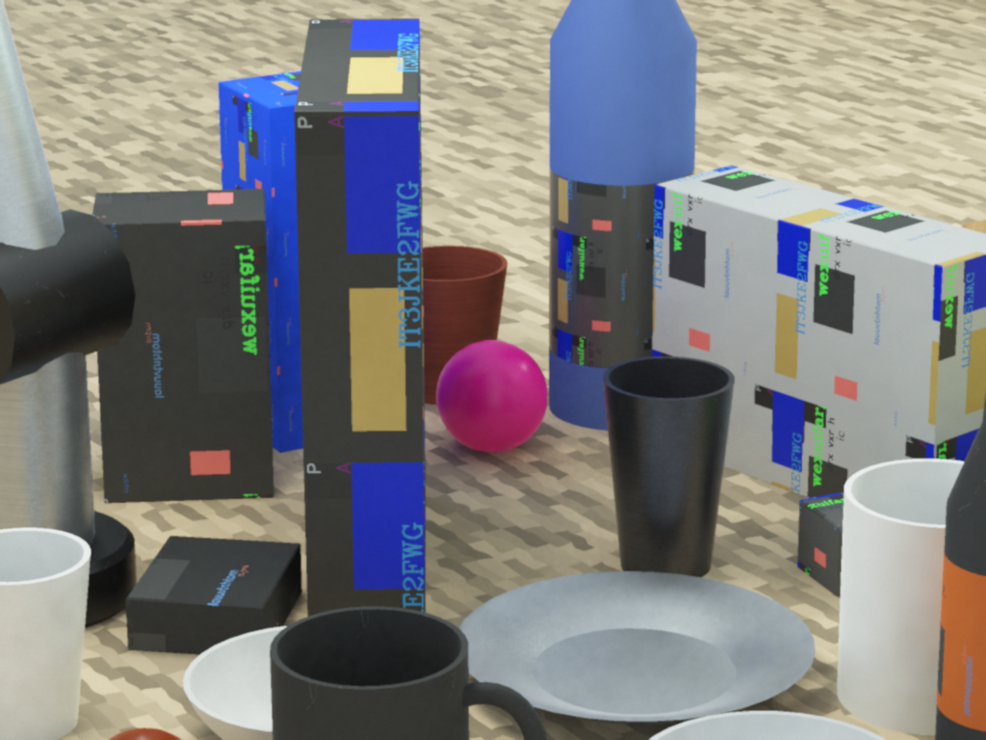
The breadth of the ball near (492, 396) is about 0.2 feet.
The real width of the cup near (667, 460) is roughly 0.2 feet.
The ball near (492, 396) has a depth from the camera of 5.8 feet.
The camera's distance to the cup near (667, 460) comes out to 5.2 feet.
The estimated length of the cup near (667, 460) is 0.4 feet.
